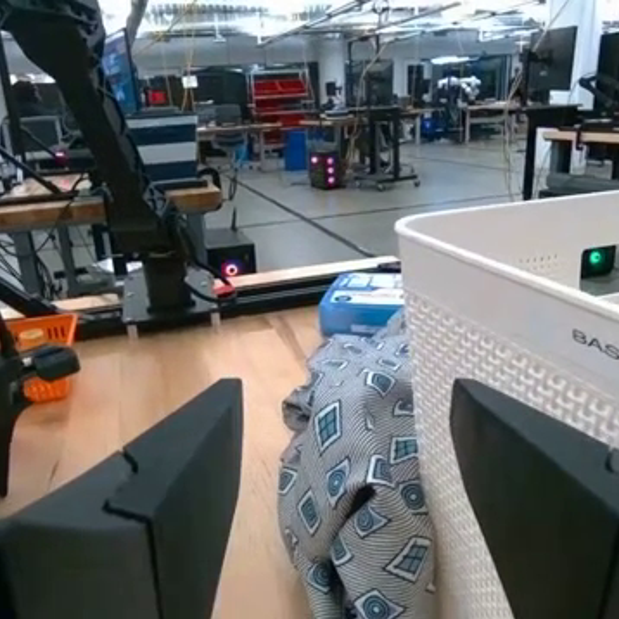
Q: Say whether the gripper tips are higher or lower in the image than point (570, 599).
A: Higher
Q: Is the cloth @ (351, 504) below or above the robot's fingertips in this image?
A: Below
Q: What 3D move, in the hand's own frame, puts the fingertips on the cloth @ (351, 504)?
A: 11 millimeters right / 113 millimeters down / 106 millimeters forward
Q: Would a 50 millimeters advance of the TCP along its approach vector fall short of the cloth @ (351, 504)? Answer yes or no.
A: Yes
